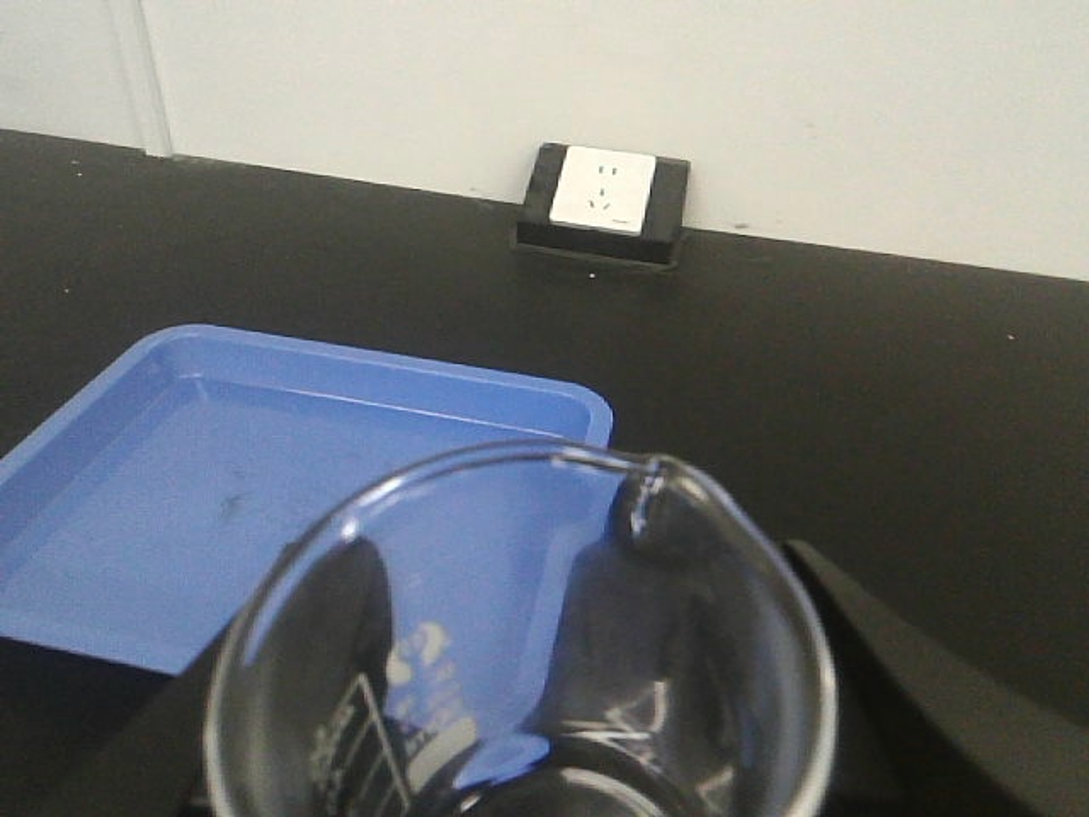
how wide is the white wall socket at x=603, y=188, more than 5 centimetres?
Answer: yes
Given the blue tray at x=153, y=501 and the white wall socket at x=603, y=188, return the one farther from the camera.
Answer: the white wall socket
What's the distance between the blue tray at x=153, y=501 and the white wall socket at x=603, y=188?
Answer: 47.8 centimetres
